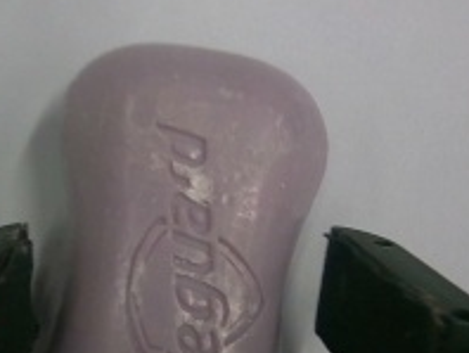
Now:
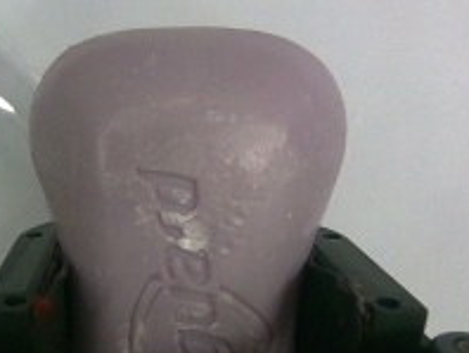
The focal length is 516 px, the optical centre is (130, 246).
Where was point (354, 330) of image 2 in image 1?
on the gripper
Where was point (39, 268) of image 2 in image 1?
on the gripper
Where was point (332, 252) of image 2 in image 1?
on the gripper
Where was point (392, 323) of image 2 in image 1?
on the gripper
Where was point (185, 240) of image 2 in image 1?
moved
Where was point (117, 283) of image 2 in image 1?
moved
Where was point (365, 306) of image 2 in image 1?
on the gripper
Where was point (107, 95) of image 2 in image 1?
moved
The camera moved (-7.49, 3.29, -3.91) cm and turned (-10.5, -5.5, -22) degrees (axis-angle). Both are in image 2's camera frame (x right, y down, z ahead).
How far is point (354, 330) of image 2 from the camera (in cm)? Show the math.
Same point in image 1: it moves with the camera, so can't triangulate
Depth ≈ 7.4 cm
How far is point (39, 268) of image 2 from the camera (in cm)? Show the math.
Same point in image 1: it moves with the camera, so can't triangulate
Depth ≈ 8.4 cm
